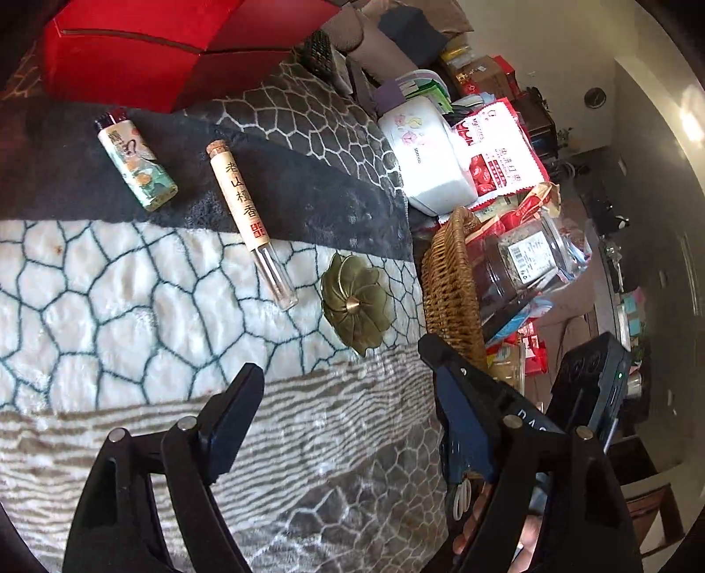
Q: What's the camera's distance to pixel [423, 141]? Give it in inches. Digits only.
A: 12.6
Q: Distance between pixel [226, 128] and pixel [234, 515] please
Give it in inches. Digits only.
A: 10.3
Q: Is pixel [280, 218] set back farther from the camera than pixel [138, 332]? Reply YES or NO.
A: YES
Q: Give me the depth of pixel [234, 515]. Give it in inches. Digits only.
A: 4.2
